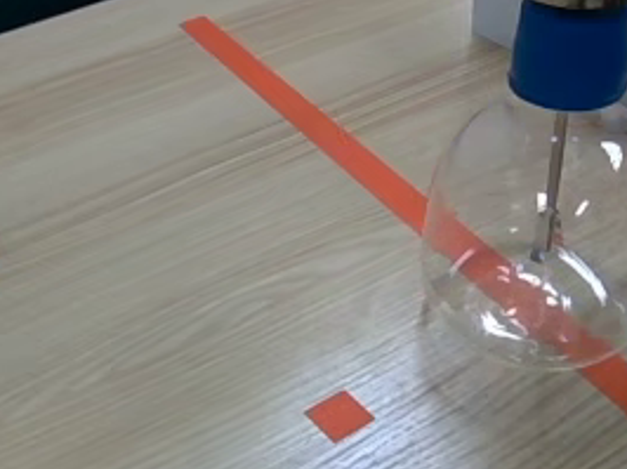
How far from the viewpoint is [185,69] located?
1.850 feet

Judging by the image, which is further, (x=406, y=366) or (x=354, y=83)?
(x=354, y=83)

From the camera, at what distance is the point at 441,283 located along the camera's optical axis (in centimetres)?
36.4

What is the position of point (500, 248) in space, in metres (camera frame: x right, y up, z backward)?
(0.067, -0.005, -0.338)

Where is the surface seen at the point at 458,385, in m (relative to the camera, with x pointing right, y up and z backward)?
(0.057, -0.060, -0.370)

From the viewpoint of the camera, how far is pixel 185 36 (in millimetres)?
595

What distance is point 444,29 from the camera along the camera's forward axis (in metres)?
0.589

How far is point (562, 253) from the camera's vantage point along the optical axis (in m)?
0.330

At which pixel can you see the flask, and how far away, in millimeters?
(548, 199), 327 millimeters

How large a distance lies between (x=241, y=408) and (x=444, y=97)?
9.60 inches

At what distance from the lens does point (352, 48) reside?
57.5cm

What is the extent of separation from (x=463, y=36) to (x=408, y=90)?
0.235ft

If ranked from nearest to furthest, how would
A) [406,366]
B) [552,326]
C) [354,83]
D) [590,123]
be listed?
[590,123]
[552,326]
[406,366]
[354,83]

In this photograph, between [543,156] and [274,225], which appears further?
[274,225]

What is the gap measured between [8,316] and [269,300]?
0.116 metres

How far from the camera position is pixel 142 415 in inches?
14.21

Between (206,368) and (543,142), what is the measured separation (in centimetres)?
16.0

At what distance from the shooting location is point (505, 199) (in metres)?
0.335
